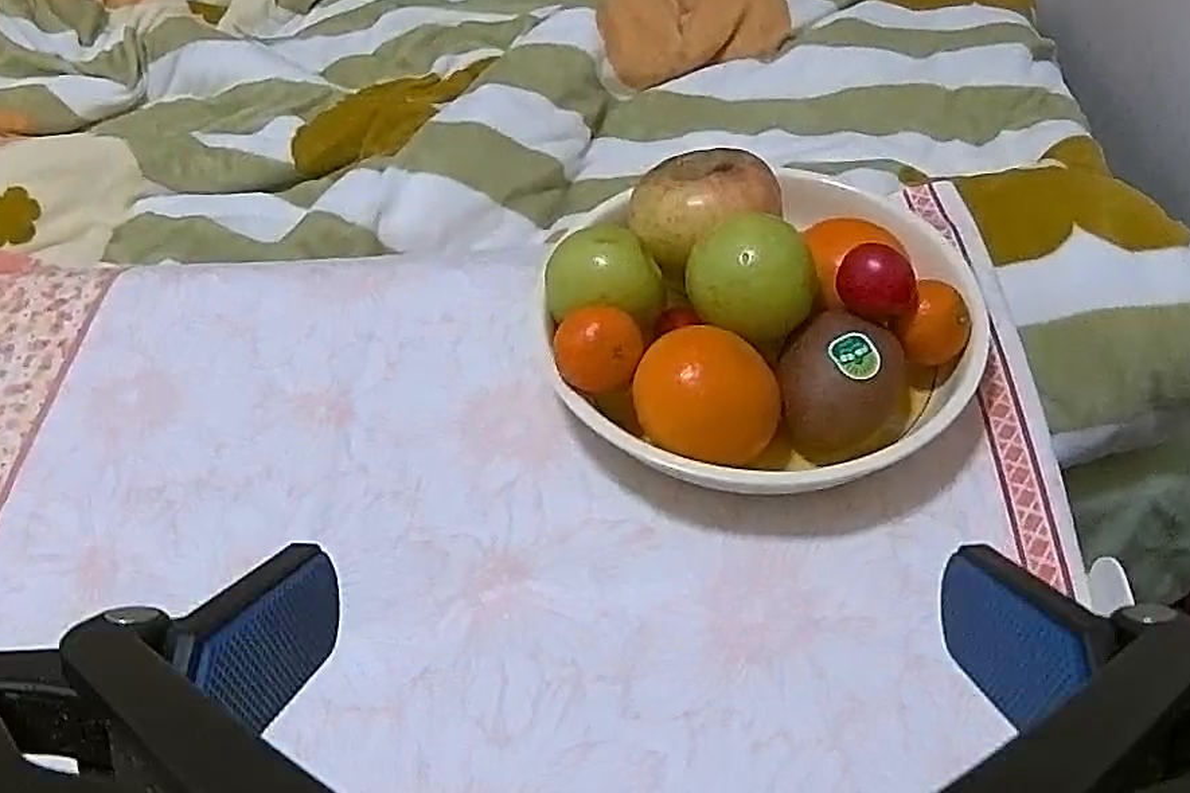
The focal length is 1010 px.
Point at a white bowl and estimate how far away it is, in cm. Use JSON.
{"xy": [808, 192], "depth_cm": 50.1}
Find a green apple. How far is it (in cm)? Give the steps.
Pixel: (749, 277)
Endpoints: (694, 247), (814, 302)
Size in the image = sqrt((814 - 694)^2 + (302 - 247)^2) = 132 px
Real size: about 5.4 cm
Distance from the camera = focal length * real size / size in the image = 1010 * 5.4 / 132 = 41.3 cm
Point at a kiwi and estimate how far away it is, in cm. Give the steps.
Pixel: (846, 381)
Endpoints: (781, 394), (906, 375)
Size in the image = sqrt((906 - 781)^2 + (394 - 375)^2) = 126 px
Real size: about 5.2 cm
Distance from the camera = focal length * real size / size in the image = 1010 * 5.2 / 126 = 41.7 cm
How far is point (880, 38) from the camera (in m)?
1.017
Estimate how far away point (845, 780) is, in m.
0.311
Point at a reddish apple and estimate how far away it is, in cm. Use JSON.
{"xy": [876, 284], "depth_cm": 40.5}
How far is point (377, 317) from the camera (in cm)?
48.7
